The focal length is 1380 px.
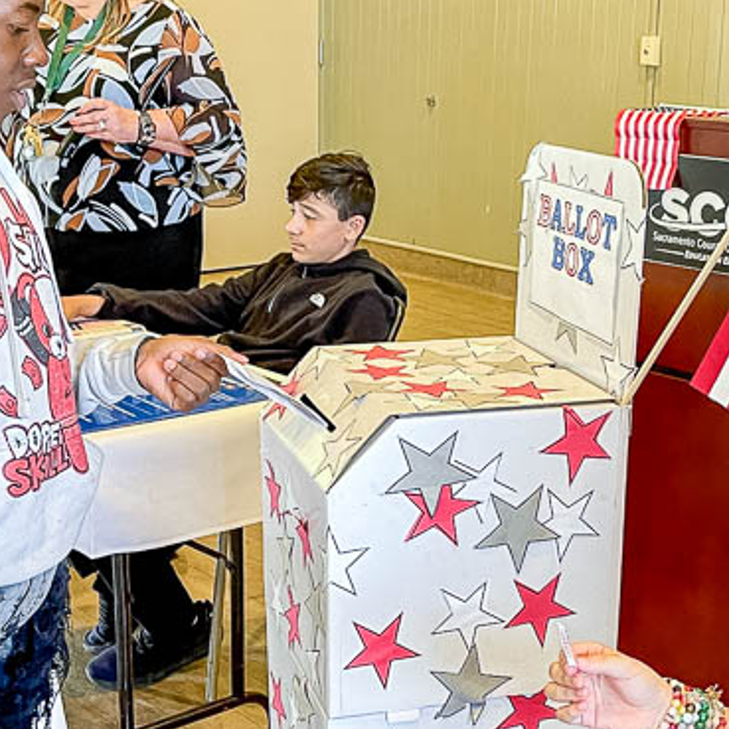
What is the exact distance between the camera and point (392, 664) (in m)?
1.51

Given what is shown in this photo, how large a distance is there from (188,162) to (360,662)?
1762mm

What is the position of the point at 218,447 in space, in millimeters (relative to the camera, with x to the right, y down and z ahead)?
(-249, 142, 2362)

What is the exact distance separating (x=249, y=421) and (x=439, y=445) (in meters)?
0.95

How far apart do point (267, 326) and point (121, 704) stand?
2.51ft

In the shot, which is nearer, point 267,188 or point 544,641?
point 544,641

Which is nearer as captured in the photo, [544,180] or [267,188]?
[544,180]

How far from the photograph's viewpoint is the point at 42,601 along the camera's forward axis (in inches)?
63.9

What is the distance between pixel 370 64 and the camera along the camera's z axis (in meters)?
7.58

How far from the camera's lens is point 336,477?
4.80ft

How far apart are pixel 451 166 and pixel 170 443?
507 cm

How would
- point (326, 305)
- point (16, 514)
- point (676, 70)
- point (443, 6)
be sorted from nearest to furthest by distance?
point (16, 514) → point (326, 305) → point (676, 70) → point (443, 6)

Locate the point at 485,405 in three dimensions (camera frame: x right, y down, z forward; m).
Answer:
(0.13, 0.05, 1.51)

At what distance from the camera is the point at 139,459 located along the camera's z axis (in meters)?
2.29

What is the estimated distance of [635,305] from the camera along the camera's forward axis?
61.0 inches

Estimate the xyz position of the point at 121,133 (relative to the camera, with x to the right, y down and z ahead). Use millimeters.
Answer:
(-501, -477, 2875)

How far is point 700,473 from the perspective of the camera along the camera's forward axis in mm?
2707

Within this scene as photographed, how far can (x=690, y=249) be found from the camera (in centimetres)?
264

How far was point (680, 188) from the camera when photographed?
261 cm

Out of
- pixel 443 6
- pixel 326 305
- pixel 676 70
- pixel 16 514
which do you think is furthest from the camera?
pixel 443 6

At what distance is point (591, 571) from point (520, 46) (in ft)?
17.7

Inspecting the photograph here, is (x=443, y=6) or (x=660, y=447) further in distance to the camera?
(x=443, y=6)

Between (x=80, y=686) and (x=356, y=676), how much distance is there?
5.34 feet
